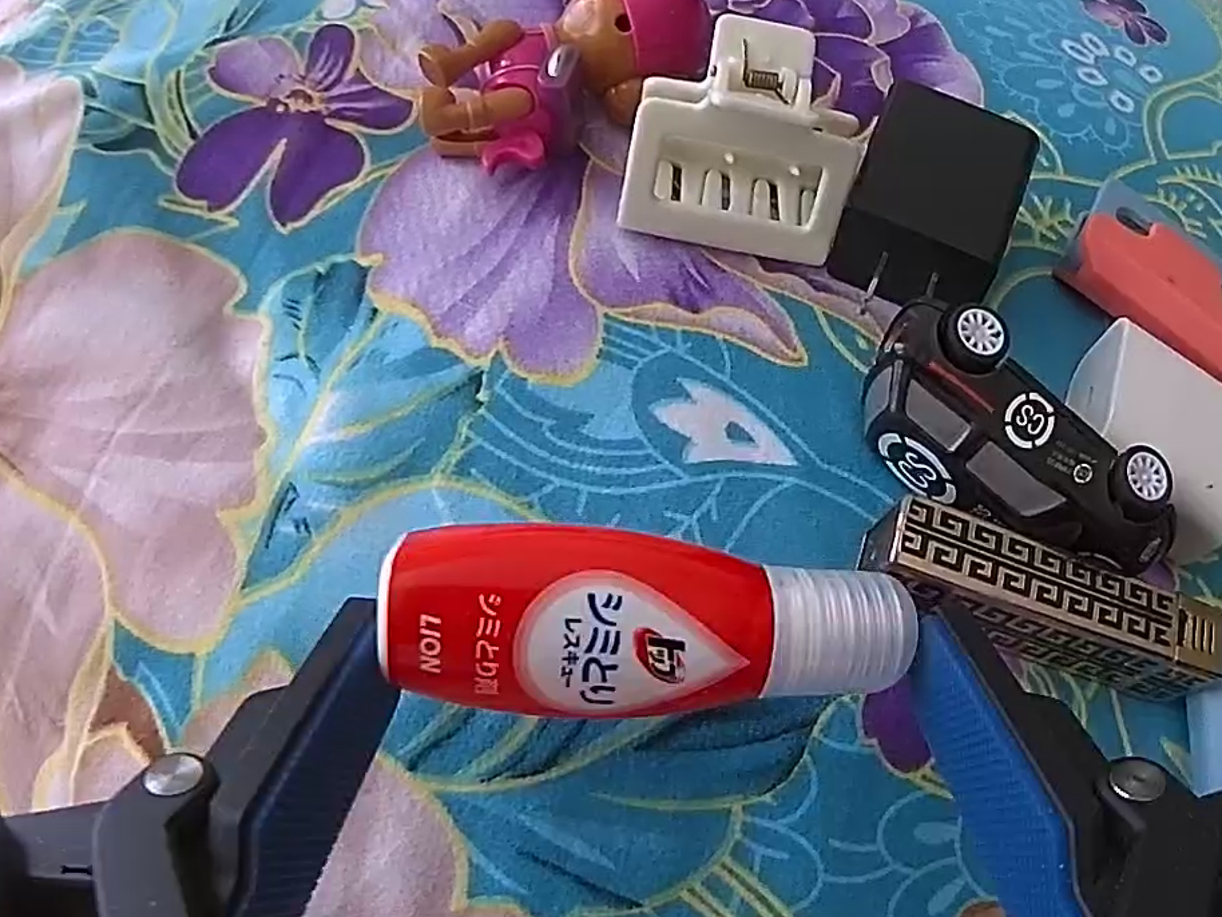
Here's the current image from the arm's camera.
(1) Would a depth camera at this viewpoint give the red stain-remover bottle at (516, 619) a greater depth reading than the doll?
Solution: no
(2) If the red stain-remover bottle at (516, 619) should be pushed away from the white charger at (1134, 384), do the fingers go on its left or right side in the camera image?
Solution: right
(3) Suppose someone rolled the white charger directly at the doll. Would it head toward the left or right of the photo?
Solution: left
